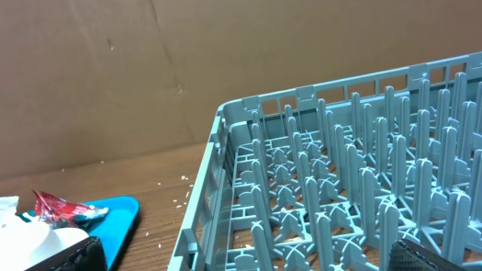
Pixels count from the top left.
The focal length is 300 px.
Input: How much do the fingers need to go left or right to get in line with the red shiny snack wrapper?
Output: 278mm left
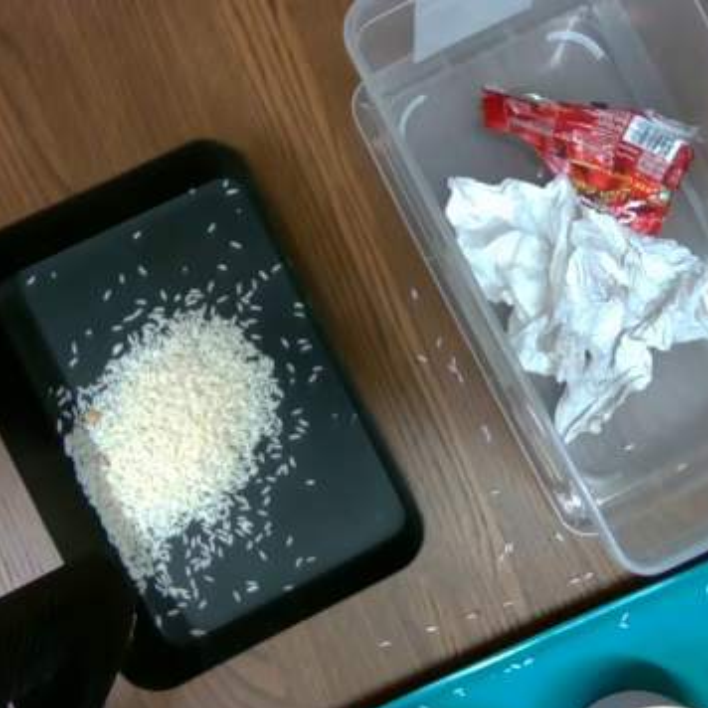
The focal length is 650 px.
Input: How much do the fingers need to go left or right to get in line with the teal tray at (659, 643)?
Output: 141mm right
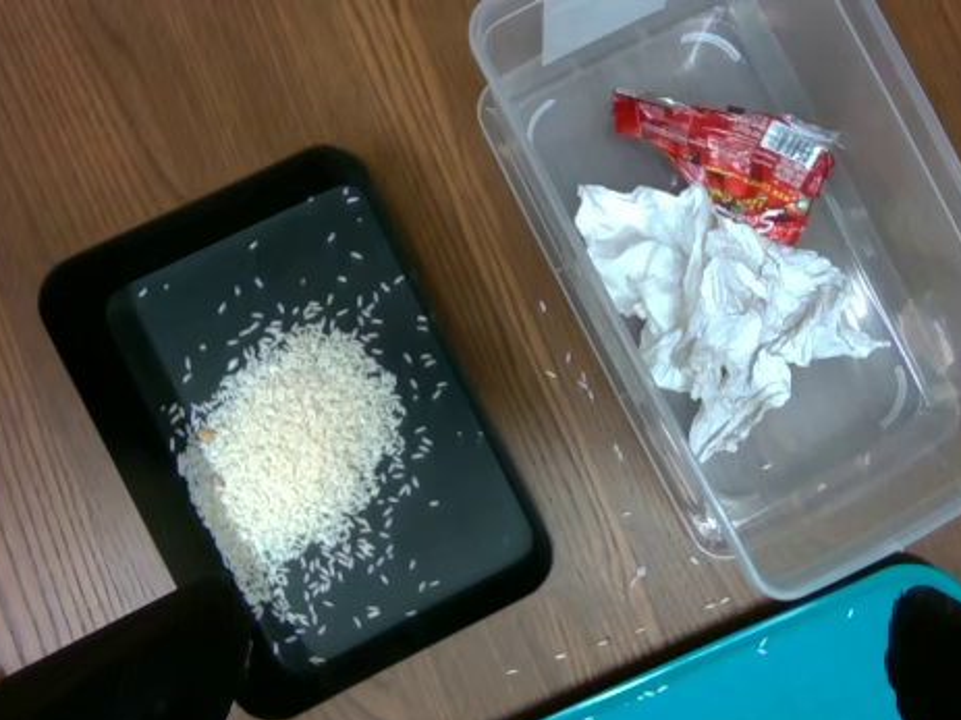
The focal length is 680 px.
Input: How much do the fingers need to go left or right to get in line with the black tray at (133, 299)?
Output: 254mm left
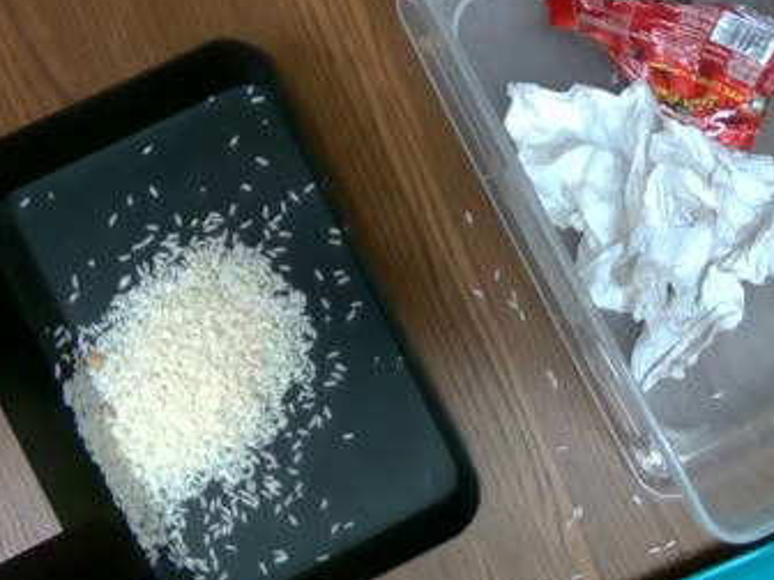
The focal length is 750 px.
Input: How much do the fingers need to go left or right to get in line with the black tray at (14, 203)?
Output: 254mm left
